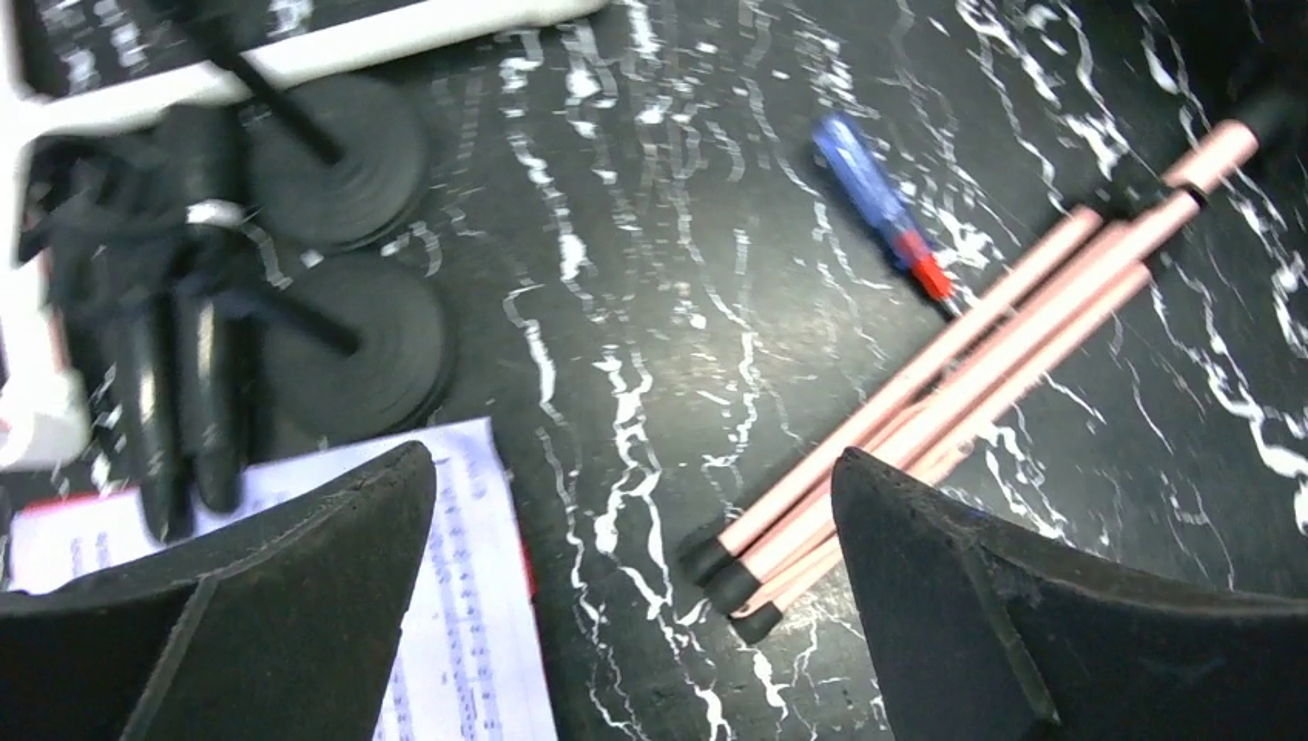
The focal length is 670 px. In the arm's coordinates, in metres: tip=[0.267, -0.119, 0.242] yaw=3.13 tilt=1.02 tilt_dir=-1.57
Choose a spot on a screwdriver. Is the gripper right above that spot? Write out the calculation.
Screwdriver: at (838, 138)
Spot straight below the gripper: (647, 466)
Error right in the image ≈ 0.106 m
Error up in the image ≈ 0.181 m
Image right, in the arm's axes = (cos(yaw), sin(yaw)) = (cos(3.13), sin(3.13)) = (-1.000, 0.012)
Image up, in the arm's axes = (-sin(yaw), cos(yaw)) = (-0.012, -1.000)
Move = error right × image right + error up × image up = 0.106 × (-1.000, 0.012) + 0.181 × (-0.012, -1.000) = (-0.108, -0.180) m
New position = tip + move = (0.267, -0.119) + (-0.108, -0.180) = (0.159, -0.299) m
Distance to move = √((-0.108)² + (-0.180)²) = 0.210 m
Lined up (within 0.02 m)? 0.210 ≥ 0.02, so no
